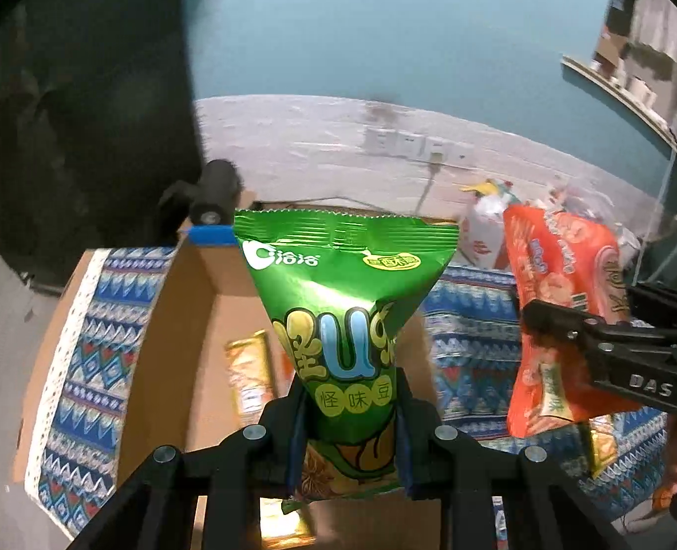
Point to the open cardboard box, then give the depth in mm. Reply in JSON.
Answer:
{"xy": [187, 339], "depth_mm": 283}

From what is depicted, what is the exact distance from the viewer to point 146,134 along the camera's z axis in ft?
1.75

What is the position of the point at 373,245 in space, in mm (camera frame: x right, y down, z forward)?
(11, -9, 96)

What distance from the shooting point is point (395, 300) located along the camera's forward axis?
0.284 feet

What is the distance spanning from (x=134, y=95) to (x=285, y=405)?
68.3cm

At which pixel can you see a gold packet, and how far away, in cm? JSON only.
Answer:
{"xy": [248, 374], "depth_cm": 27.4}

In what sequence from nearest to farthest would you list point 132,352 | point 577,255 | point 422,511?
point 577,255 < point 422,511 < point 132,352

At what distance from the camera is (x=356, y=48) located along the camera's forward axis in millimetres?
607

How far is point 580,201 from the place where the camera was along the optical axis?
716 millimetres

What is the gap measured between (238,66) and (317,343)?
845mm

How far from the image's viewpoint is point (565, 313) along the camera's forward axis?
133 millimetres

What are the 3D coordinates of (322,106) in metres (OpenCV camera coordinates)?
(-0.047, -0.464, 0.742)

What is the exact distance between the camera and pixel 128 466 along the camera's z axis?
147mm

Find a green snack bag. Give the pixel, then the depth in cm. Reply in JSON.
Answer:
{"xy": [345, 310], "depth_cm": 8.3}

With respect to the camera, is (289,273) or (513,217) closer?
(289,273)

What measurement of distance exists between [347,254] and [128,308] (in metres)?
0.38

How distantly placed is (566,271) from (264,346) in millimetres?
275

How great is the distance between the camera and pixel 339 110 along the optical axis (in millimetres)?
750

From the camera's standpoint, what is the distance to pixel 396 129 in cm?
78.4

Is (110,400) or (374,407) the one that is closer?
(374,407)
